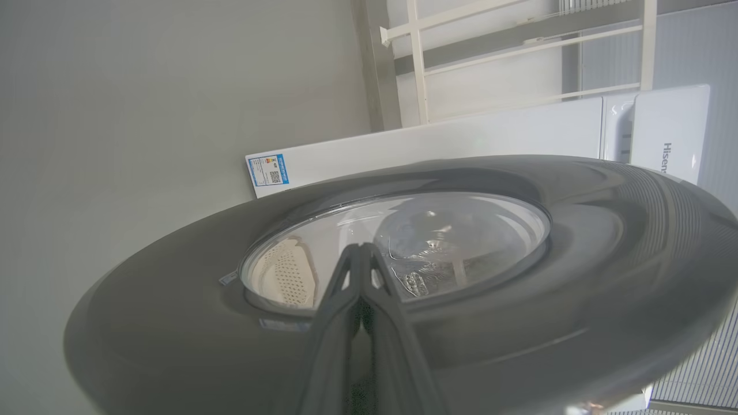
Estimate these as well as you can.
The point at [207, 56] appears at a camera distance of 22.2 inches.
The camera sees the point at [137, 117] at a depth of 17.9 inches.
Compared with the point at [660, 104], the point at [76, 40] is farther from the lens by 2.6 inches.
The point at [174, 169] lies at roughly 19.9 inches from the camera.
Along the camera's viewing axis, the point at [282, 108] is 29.3 inches out.
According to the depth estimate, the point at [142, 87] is 18.2 inches from the camera.
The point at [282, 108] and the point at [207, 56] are 8.4 inches apart.
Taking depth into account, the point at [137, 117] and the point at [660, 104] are 29.3 inches apart.
